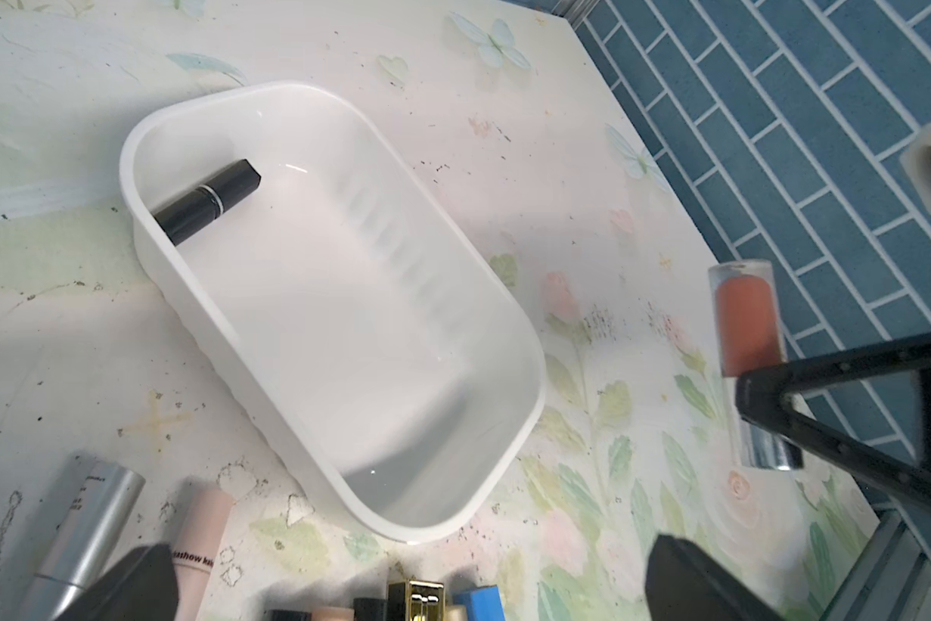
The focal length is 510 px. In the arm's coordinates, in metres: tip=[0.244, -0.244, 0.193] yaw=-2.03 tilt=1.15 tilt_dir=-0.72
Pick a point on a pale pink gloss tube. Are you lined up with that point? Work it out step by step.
Pale pink gloss tube: pixel (196, 546)
Where the gripper would land, going straight down: (201, 606)
Gap right in the image ≈ -0.010 m
Gap up in the image ≈ 0.021 m
Image right, in the arm's axes = (cos(yaw), sin(yaw)) = (cos(-2.03), sin(-2.03)) = (-0.443, -0.896)
Image up, in the arm's axes = (-sin(yaw), cos(yaw)) = (0.896, -0.443)
Move = gap right × image right + gap up × image up = -0.010 × (-0.443, -0.896) + 0.021 × (0.896, -0.443) = (0.023, 0.000) m
Goal = tip + move = (0.244, -0.244) + (0.023, 0.000) = (0.267, -0.244) m
Length of the move = √(0.023² + 0.000²) = 0.023 m
Lined up (within 0.02 m)? 0.023 ≥ 0.02, so no
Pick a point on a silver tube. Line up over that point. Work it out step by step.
Silver tube: pixel (69, 568)
Where the gripper would land, going straight down: (201, 606)
Gap right in the image ≈ -0.056 m
Gap up in the image ≈ 0.010 m
Image right, in the arm's axes = (cos(yaw), sin(yaw)) = (cos(-2.03), sin(-2.03)) = (-0.443, -0.896)
Image up, in the arm's axes = (-sin(yaw), cos(yaw)) = (0.896, -0.443)
Move = gap right × image right + gap up × image up = -0.056 × (-0.443, -0.896) + 0.010 × (0.896, -0.443) = (0.034, 0.046) m
Goal = tip + move = (0.244, -0.244) + (0.034, 0.046) = (0.278, -0.198) m
Length of the move = √(0.034² + 0.046²) = 0.057 m
Lined up already (within 0.02 m)? 0.057 ≥ 0.02, so no
